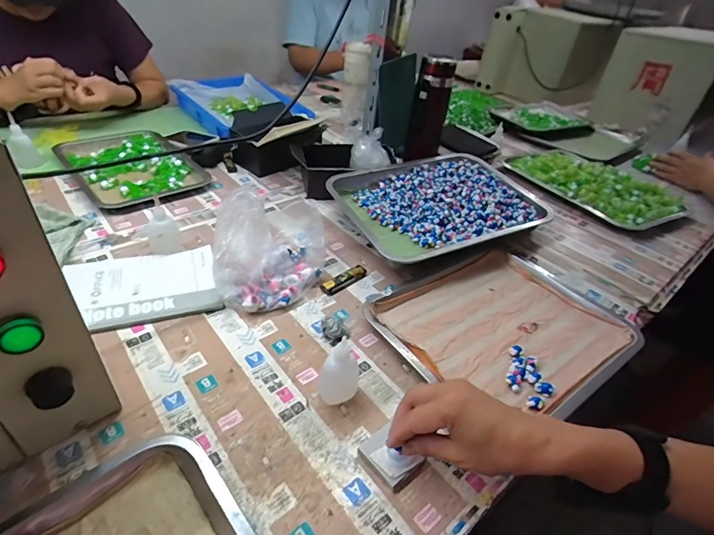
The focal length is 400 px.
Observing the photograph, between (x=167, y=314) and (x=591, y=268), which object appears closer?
(x=167, y=314)

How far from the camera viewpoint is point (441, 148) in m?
0.83

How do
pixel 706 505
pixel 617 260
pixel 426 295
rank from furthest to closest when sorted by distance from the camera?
1. pixel 617 260
2. pixel 426 295
3. pixel 706 505

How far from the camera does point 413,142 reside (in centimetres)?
83.5

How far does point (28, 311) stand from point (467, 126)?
0.95 m

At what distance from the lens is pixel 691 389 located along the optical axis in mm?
1002

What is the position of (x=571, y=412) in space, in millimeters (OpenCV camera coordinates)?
(243, 165, 456)

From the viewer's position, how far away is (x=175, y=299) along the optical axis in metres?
0.53

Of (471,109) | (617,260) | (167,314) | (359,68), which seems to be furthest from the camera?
(471,109)

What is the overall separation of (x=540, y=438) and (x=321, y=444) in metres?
0.20

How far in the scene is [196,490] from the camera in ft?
1.14

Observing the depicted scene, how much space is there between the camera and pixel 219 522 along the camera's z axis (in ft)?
1.07

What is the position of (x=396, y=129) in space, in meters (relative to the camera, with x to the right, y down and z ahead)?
(0.081, -0.284, 0.826)

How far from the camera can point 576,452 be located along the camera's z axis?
31.6cm

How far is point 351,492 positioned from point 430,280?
1.035 feet

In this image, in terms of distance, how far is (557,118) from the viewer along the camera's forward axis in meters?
1.00

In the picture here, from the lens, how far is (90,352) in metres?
0.35

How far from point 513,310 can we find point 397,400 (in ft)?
0.77

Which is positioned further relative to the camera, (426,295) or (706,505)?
(426,295)

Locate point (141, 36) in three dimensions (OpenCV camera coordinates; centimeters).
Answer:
(-53.5, -57.2, 99.7)

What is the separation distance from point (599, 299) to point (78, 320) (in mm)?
641

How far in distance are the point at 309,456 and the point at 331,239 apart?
0.38 metres
